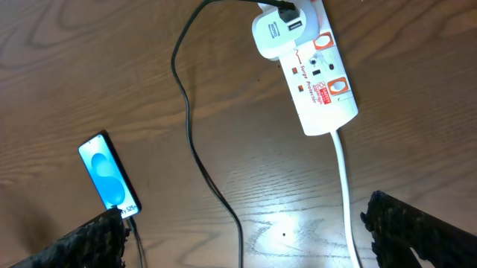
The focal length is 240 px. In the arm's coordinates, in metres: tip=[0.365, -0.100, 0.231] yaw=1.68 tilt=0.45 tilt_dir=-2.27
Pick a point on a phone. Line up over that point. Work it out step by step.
Phone: pixel (97, 151)
Going straight down, the gripper lands at: (295, 141)
Offset right in the picture ≈ -0.347 m
Offset up in the picture ≈ -0.038 m
Picture right, in the arm's axes = (cos(yaw), sin(yaw)) = (cos(1.68), sin(1.68)) = (-0.109, 0.994)
Picture up, in the arm's axes = (-sin(yaw), cos(yaw)) = (-0.994, -0.109)
Move = offset right × picture right + offset up × picture up = -0.347 × (-0.109, 0.994) + (-0.038) × (-0.994, -0.109) = (0.076, -0.341) m
Target = tip + move = (0.365, -0.100) + (0.076, -0.341) = (0.441, -0.441) m
Length of the move = √(0.076² + (-0.341)²) = 0.349 m
Already lined up (within 0.02 m)? 0.349 ≥ 0.02, so no
